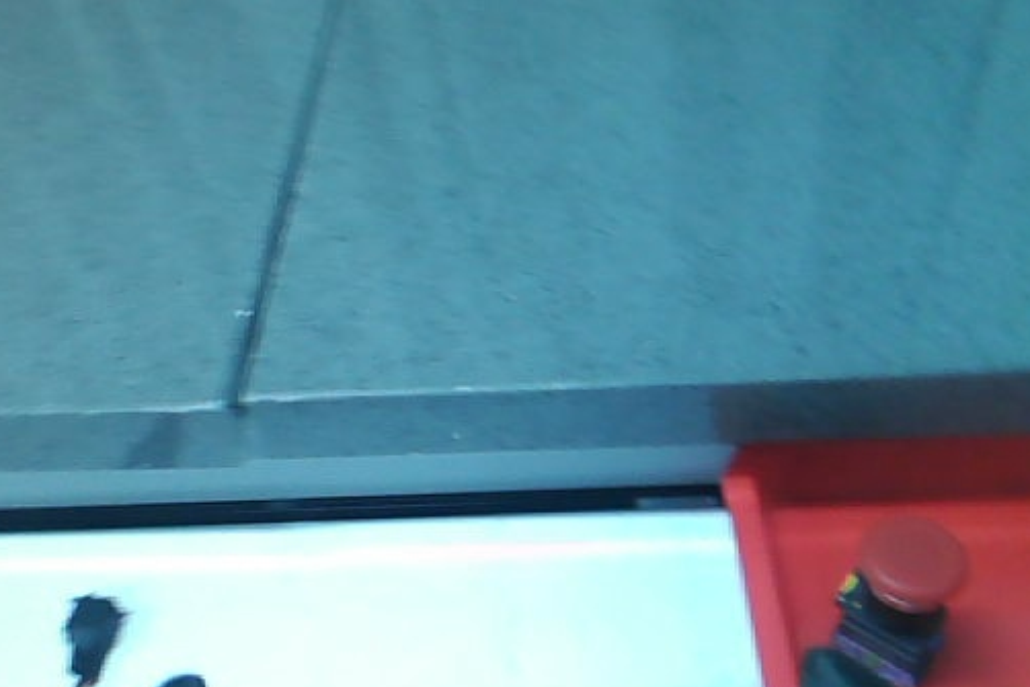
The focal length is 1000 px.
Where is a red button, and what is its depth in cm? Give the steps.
Position in the image: (914, 560)
Endpoints: (913, 517), (913, 612)
Apparent size = 612 − 517 = 95 px
Actual size ≈ 3.7 cm
Distance = focal length × actual size / apparent size = 1000 × 3.7 / 95 = 38.9 cm
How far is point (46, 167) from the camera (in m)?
0.569
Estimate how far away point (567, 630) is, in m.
0.450
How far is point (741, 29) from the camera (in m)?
0.607
